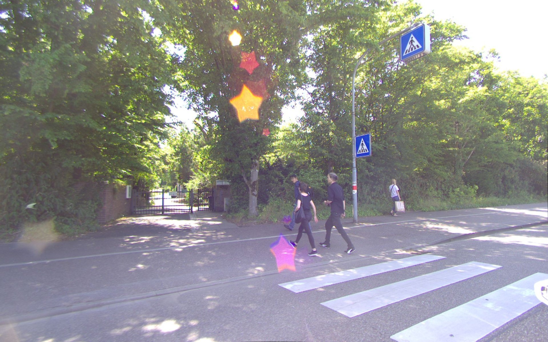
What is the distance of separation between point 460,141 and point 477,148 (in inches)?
176

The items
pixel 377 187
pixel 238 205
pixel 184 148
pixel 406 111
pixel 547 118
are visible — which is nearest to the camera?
pixel 238 205

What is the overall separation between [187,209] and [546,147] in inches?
1314

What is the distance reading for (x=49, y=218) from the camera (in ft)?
24.7

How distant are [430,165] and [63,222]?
62.5ft

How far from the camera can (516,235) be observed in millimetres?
8353

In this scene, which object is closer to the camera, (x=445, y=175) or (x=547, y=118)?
(x=445, y=175)

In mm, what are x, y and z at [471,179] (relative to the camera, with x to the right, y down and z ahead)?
(14577, 482, 20927)

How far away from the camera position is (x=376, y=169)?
14995 mm

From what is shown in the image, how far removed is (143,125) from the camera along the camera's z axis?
31.8 feet

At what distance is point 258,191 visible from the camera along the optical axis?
41.4ft

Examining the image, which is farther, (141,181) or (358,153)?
(141,181)

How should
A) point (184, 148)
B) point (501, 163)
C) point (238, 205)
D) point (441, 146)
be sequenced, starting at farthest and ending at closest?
point (184, 148) > point (501, 163) > point (441, 146) > point (238, 205)

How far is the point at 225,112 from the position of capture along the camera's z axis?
1174 cm

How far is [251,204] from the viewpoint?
11.1 metres

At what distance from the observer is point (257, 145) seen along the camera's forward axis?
1067 centimetres

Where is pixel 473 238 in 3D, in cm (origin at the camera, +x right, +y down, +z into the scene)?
(563, 180, 802)

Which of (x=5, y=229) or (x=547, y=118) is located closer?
(x=5, y=229)

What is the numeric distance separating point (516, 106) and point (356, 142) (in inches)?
1089

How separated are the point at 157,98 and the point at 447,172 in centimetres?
1885

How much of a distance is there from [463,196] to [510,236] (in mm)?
10643

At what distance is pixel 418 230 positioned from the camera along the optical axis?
28.7ft

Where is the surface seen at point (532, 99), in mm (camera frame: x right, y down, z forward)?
(23014, -6368, 25191)
